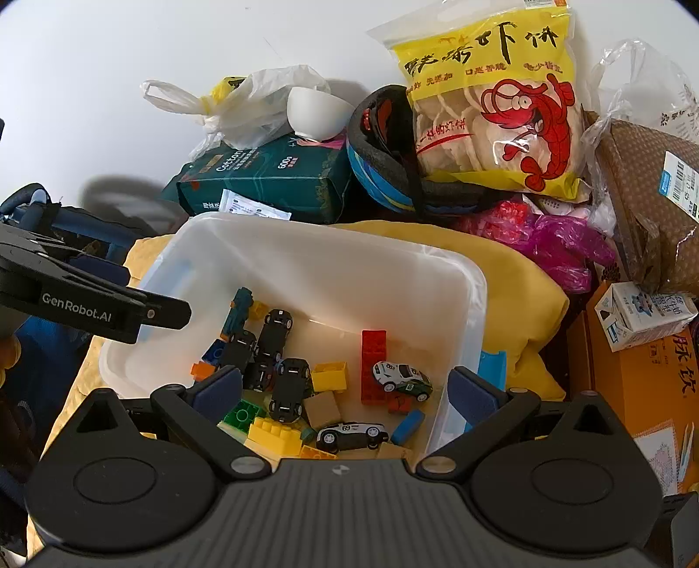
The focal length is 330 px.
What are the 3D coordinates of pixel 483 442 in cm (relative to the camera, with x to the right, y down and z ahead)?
(3.0, 3.3, 6.3)

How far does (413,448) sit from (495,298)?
15.4 cm

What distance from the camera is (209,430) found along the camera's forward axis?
0.216ft

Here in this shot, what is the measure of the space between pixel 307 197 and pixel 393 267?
214mm

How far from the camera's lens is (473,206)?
358 mm

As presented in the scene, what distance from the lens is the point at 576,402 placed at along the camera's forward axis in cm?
7.0

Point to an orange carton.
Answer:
(634,385)

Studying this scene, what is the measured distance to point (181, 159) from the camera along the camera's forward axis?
666 mm

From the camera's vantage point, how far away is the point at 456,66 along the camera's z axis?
0.300m

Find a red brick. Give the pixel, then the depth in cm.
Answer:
(371, 359), 30.9 cm

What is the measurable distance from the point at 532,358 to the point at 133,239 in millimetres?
810

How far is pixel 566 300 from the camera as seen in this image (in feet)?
0.788

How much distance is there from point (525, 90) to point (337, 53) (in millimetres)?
295

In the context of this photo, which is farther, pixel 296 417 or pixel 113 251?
pixel 113 251

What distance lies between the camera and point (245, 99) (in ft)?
1.241

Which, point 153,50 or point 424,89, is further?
point 153,50

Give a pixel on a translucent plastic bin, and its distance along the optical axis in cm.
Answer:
[332, 267], 27.5 cm

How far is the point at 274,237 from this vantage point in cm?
27.2

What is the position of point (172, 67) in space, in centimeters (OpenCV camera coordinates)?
(-34.2, -44.4, 45.3)

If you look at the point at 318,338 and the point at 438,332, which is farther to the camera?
the point at 318,338
